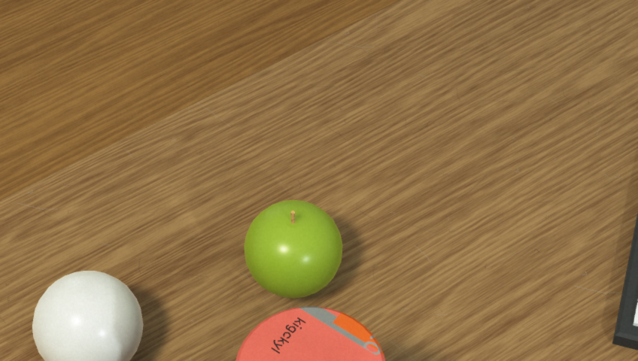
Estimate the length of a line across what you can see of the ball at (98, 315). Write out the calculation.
Actual size ~ 6.4 cm
Opposite edges: (34, 315), (141, 315)
Apparent size = 141 - 34 = 107 px
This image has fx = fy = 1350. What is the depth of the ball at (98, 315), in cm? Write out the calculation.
Depth = focal length * actual size / apparent size = 1350 * 6.4 / 107 = 80.7 cm
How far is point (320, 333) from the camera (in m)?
0.717
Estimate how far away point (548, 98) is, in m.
0.988
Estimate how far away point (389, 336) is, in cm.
86.1
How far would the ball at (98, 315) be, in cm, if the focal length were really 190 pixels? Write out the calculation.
Depth = focal length * actual size / apparent size = 190 * 6.4 / 107 = 11.4 cm
